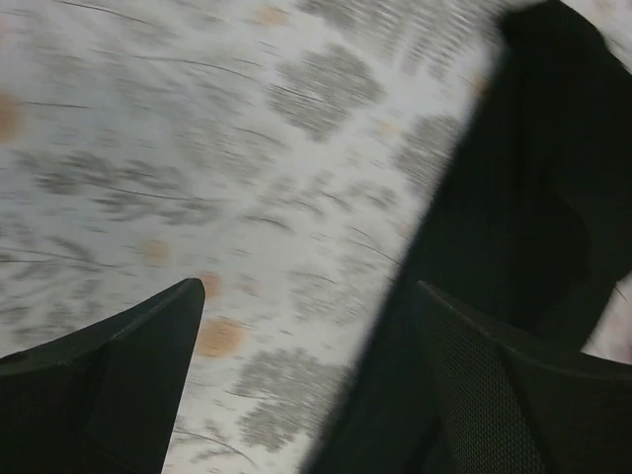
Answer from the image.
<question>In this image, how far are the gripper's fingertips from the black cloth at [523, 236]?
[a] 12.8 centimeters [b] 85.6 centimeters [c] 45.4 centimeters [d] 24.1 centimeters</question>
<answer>d</answer>
